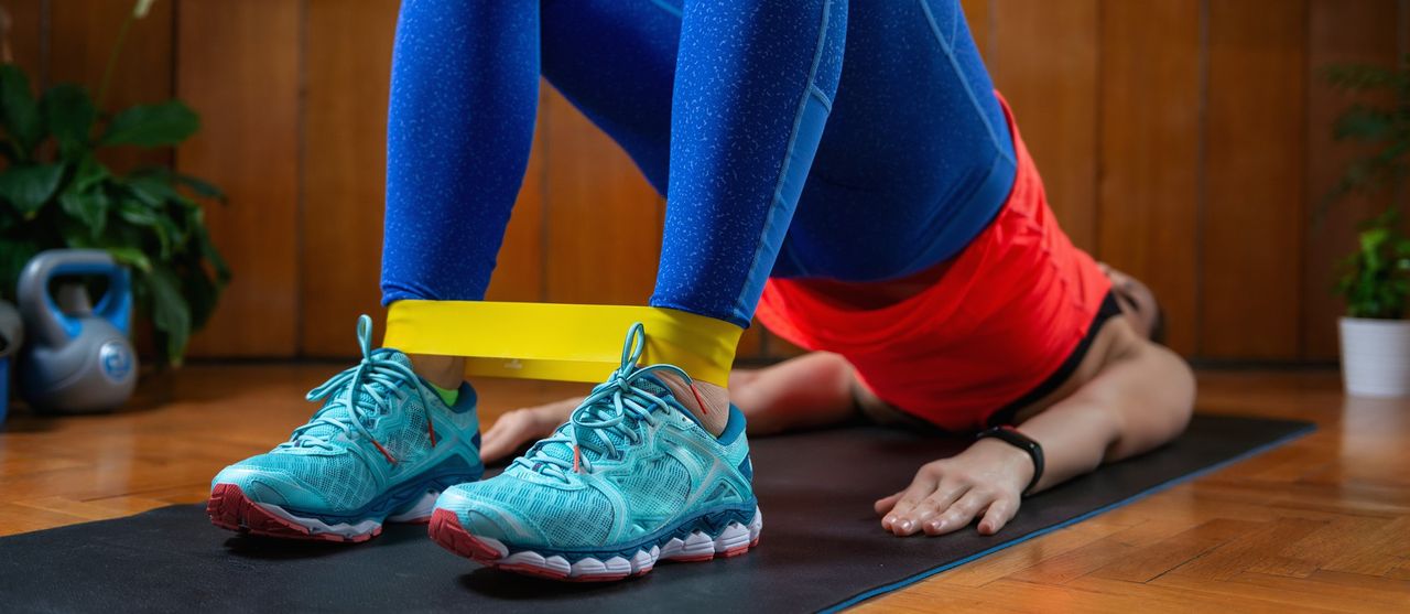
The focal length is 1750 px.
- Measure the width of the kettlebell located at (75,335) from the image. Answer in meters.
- It measures about 0.14 m.
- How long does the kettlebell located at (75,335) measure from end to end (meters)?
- close to 0.23 m
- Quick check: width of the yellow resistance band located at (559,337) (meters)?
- That'd be about 0.05 m.
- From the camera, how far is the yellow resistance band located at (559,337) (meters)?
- Looks like 1.26 m.
